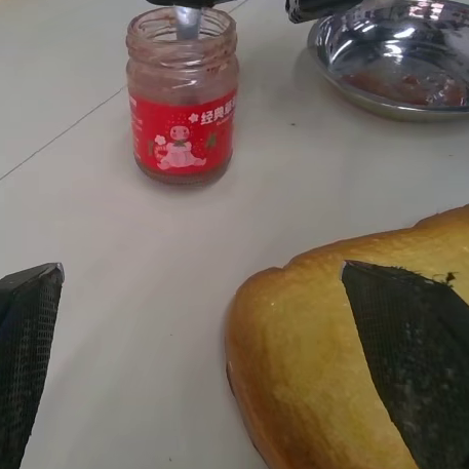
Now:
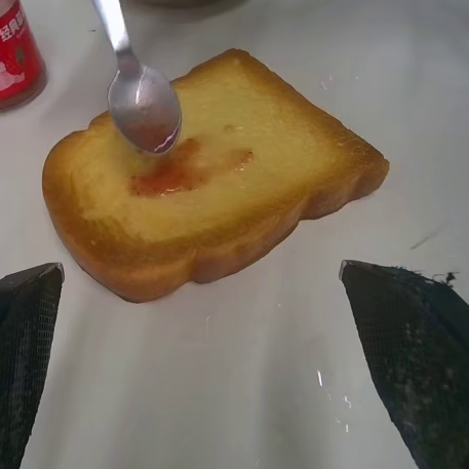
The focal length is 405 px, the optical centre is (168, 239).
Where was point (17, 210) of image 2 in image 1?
[186, 334]
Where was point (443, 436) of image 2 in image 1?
on the gripper
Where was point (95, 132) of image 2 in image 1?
[297, 276]
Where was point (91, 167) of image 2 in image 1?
[288, 325]
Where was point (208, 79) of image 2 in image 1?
[439, 243]
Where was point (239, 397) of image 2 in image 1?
out of view
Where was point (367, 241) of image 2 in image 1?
out of view
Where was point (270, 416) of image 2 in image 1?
out of view
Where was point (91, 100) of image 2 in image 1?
[281, 213]
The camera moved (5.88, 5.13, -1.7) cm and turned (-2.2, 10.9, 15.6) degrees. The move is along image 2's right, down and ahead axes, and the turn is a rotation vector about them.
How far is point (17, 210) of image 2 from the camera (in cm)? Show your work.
Same point in image 1: (186, 334)
Lens distortion: small
Without the rotation = (186, 334) rotated by (2.2, -10.9, -15.6) degrees = (132, 320)
Disparity in x = 132 - 17 = 115 px
Pixels from centre = 132 - 168 = -36 px
Depth = (focal length * move right - pixels from centre * move ahead) / disparity = (405 * 5.88 - (-36) * (-1.7)) / 115 = (2381.4 - 61.2) / 115 = 2320.2 / 115 = 20.2 cm
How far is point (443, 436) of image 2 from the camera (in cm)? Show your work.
Same point in image 1: it moves with the camera, so can't triangulate
Depth by eye ≈ 6.5 cm
